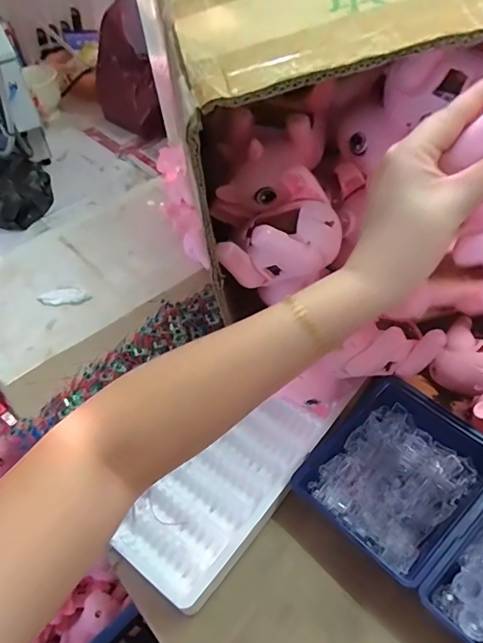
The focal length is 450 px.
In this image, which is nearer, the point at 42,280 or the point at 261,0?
the point at 261,0

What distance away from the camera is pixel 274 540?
43.8cm

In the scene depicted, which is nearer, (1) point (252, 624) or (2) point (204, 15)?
(2) point (204, 15)

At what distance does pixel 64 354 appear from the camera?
653 mm

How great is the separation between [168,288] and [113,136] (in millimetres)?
518

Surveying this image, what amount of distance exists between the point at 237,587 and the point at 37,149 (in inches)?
35.48

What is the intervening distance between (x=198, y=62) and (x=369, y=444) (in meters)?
0.38

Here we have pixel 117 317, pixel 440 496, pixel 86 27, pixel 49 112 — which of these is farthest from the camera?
pixel 86 27

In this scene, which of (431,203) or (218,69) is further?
(218,69)

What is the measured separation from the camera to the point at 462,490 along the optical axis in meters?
0.43

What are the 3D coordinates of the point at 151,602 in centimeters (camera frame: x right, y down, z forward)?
(-8.8, 27.8, 41.3)

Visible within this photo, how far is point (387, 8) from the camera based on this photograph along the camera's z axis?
1.033 feet

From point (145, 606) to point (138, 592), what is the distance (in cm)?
1.4

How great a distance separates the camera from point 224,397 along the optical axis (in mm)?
283

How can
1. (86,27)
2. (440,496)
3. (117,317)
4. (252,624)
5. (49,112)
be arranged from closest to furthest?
(252,624)
(440,496)
(117,317)
(49,112)
(86,27)

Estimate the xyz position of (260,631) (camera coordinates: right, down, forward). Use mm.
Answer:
(18, 291, 391)

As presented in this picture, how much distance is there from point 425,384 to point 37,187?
76.4 cm

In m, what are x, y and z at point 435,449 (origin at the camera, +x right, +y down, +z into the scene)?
(0.202, 0.136, 0.455)

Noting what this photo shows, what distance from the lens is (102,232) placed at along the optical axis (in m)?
0.83

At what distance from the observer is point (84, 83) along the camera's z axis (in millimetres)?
1151

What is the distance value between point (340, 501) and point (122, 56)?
99.7cm

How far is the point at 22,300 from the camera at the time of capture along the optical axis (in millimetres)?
708

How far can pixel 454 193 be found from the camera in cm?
25.9
